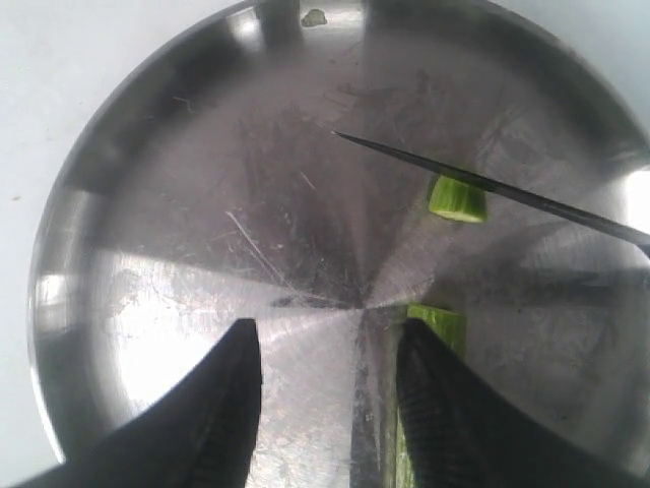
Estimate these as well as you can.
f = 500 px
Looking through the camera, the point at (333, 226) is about 21 cm away.
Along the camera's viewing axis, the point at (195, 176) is 20 cm out.
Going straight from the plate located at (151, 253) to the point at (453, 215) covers 12 cm.
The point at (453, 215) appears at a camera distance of 20 cm.
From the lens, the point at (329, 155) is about 21 cm away.
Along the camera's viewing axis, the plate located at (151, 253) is 20 cm out.
